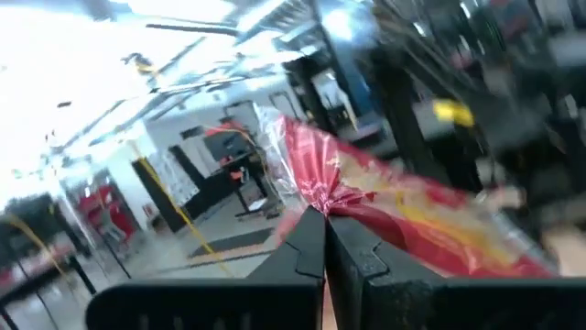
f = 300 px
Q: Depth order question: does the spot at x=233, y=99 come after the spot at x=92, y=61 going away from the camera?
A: yes
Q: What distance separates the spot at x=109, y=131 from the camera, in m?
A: 4.30 meters
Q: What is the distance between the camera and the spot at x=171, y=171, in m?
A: 4.60 meters
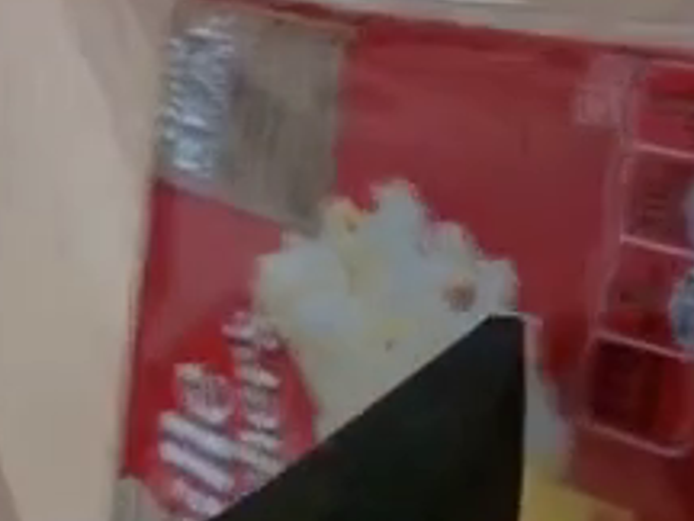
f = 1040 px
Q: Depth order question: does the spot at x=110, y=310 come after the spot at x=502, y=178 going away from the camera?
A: yes
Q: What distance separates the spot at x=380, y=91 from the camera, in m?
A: 0.12 meters
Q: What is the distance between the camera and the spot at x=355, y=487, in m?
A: 0.07 meters
